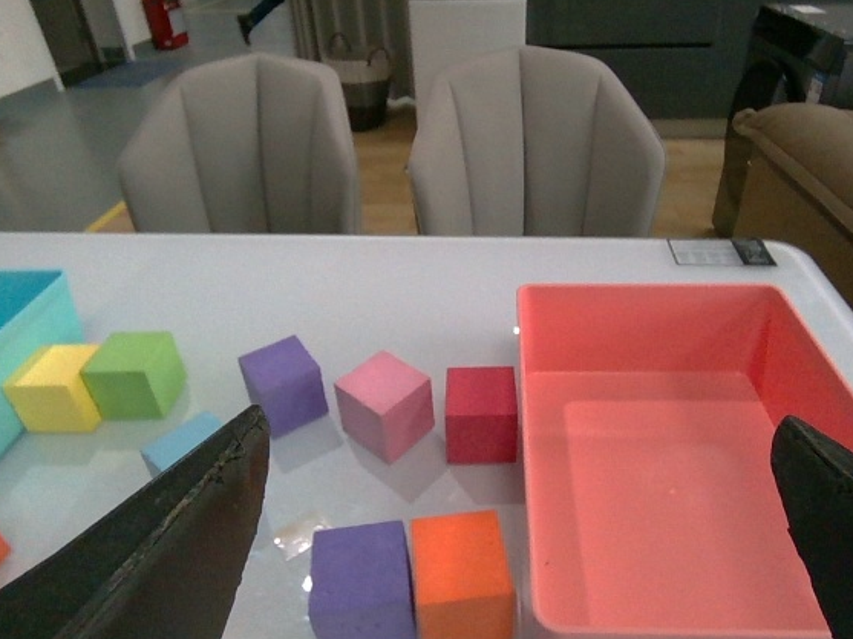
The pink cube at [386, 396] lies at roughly 52cm from the camera.
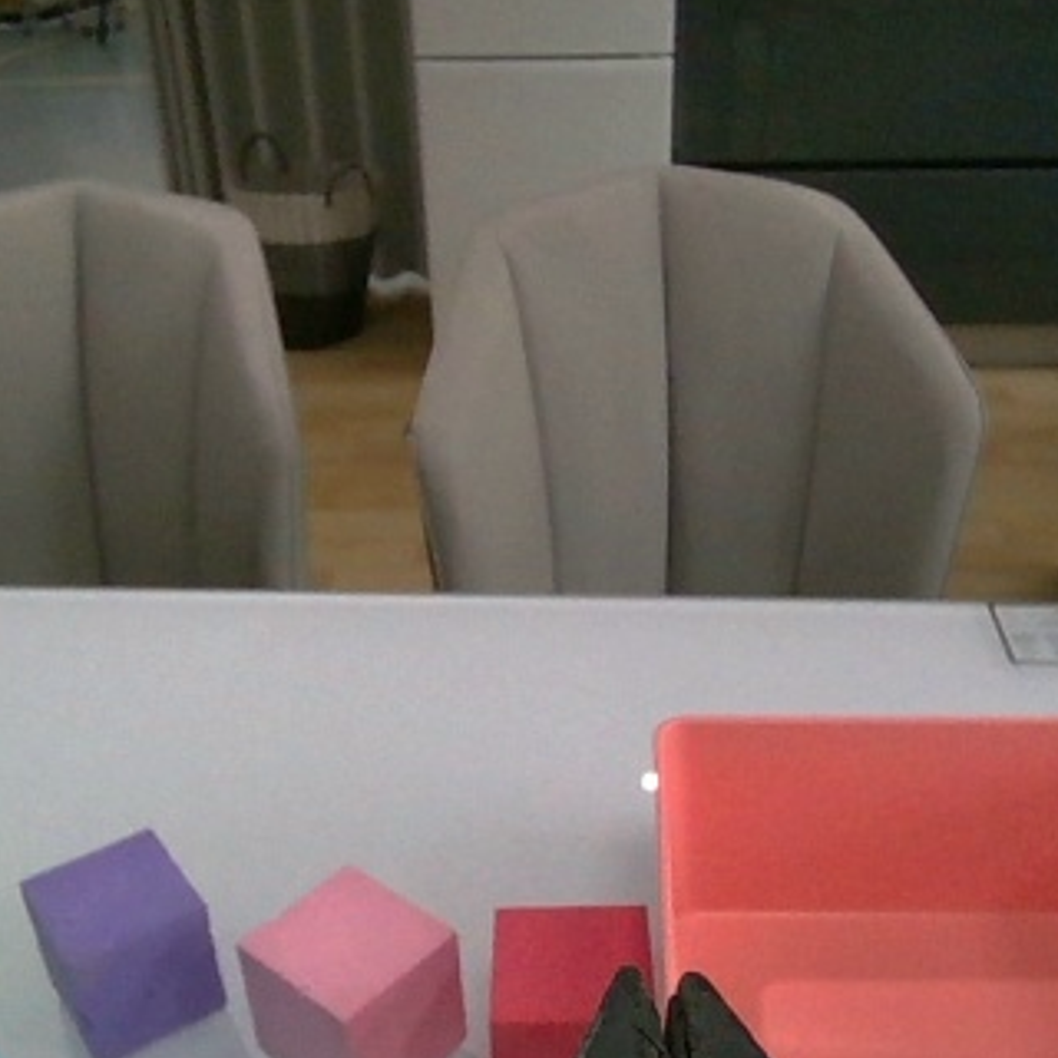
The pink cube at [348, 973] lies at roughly 49cm from the camera.
